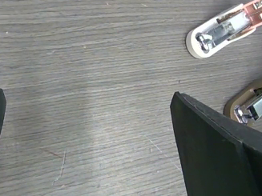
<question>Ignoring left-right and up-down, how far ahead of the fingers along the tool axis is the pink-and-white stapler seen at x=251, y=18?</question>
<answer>5.0 inches</answer>
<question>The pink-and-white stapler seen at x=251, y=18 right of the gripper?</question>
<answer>yes</answer>
